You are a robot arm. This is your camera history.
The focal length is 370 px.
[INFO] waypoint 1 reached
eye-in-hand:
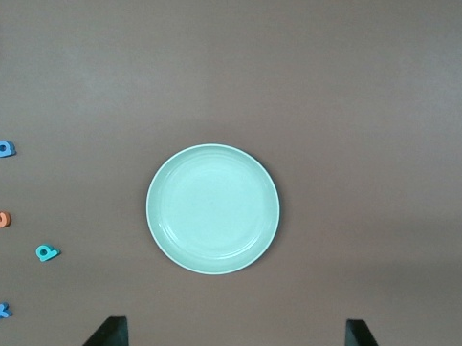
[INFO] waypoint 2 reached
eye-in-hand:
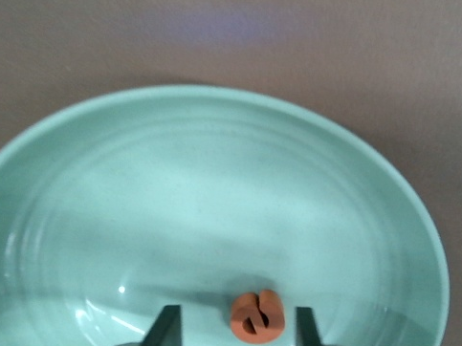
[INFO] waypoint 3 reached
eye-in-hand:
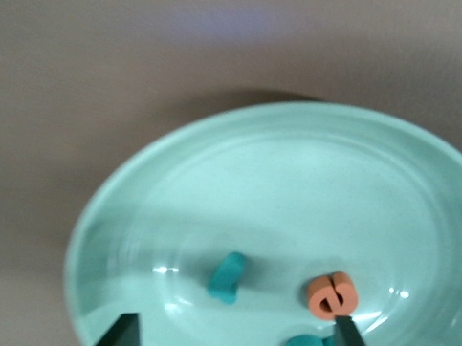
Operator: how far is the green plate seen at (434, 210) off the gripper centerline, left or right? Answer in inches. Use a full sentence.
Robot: The TCP must translate sideways to align with the green plate seen at (434, 210), by 3.5 inches right.
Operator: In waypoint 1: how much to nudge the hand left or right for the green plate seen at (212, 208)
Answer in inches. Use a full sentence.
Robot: The horizontal offset in the image from the tool tip to the green plate seen at (212, 208) is 2.6 inches left.
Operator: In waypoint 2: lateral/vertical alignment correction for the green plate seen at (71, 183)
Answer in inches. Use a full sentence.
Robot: To point right at the green plate seen at (71, 183), I need to shift 2.5 inches left and 2.6 inches up.
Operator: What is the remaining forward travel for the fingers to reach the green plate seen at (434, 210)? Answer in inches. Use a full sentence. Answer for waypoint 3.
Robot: The green plate seen at (434, 210) lies ahead of the gripper tips, along the gripper axis, by 0.3 inches.
